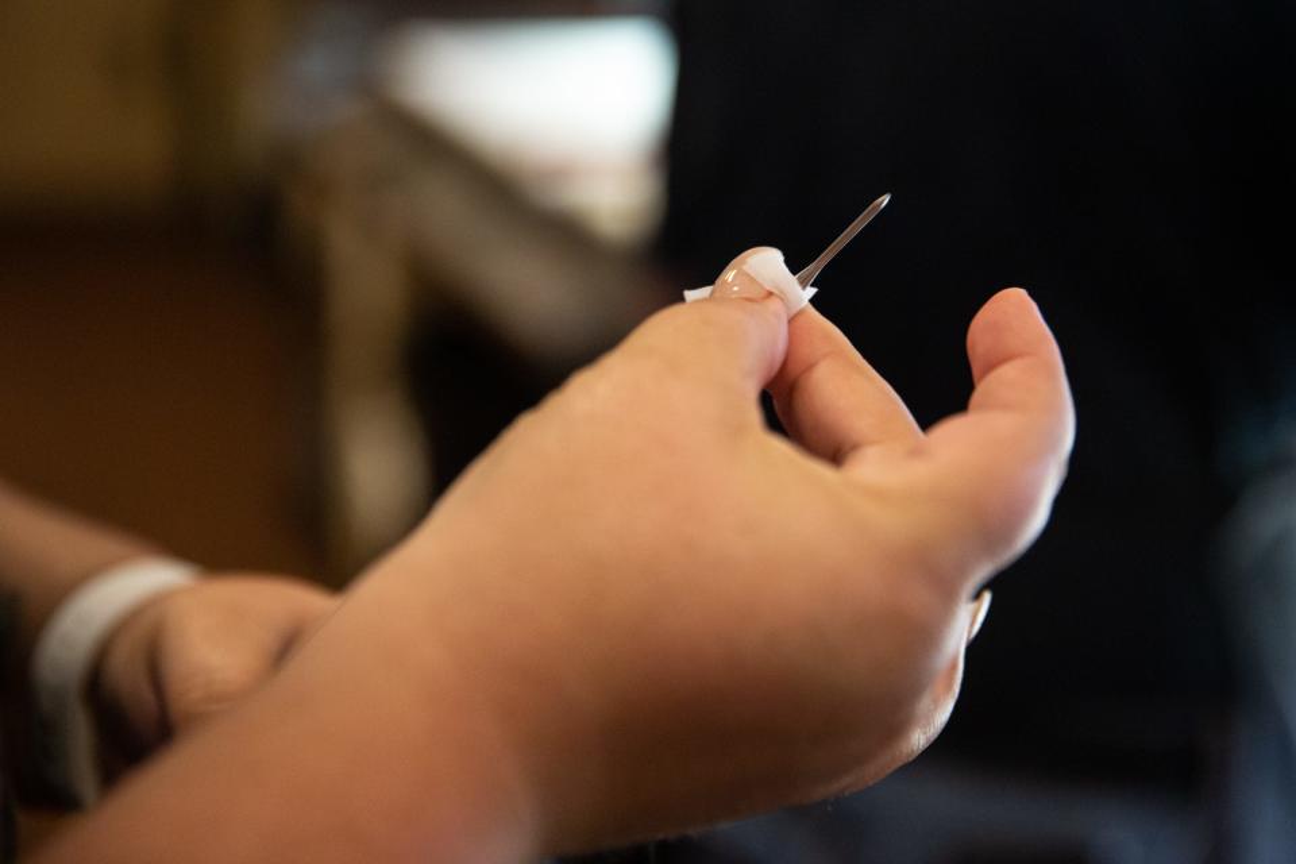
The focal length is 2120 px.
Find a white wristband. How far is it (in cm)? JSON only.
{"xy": [80, 658], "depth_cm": 54.8}
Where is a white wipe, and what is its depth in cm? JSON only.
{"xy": [768, 280], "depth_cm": 40.5}
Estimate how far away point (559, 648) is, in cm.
34.6
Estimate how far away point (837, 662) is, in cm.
34.8
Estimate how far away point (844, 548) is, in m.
0.348
